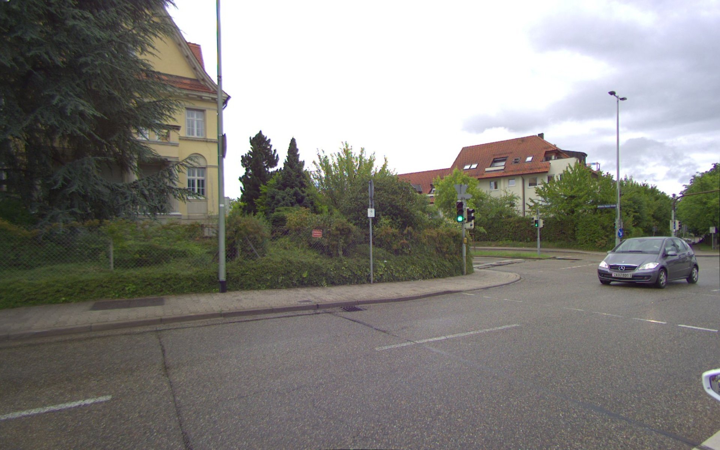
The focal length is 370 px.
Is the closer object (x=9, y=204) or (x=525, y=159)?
(x=9, y=204)

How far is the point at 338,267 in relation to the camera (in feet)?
35.2

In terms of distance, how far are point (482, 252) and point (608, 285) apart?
20.0 meters

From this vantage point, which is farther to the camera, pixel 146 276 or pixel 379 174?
pixel 379 174

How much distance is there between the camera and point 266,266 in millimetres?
9627

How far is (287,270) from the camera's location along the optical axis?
9901mm

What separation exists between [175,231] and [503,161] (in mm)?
47084

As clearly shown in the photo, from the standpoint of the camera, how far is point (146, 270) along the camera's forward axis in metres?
8.40

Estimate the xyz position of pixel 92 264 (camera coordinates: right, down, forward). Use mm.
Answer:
(-6379, 829, 8720)

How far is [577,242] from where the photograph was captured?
3619 centimetres

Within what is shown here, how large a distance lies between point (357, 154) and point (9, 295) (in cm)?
1330

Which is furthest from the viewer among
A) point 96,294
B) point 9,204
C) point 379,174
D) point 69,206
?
point 379,174

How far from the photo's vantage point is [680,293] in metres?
9.64

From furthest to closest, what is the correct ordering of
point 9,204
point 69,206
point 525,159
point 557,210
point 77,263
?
point 525,159
point 557,210
point 69,206
point 9,204
point 77,263

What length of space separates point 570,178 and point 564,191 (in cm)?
217

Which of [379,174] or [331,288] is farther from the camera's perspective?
[379,174]

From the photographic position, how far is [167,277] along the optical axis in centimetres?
855

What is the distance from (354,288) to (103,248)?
6.33 m

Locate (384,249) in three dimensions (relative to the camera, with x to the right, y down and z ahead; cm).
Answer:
(74, 71, 1253)

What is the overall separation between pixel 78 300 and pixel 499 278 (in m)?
12.3

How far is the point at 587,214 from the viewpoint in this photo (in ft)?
117

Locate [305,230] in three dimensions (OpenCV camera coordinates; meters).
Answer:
(-1.88, 0.08, 12.12)

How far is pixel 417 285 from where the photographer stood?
10663mm
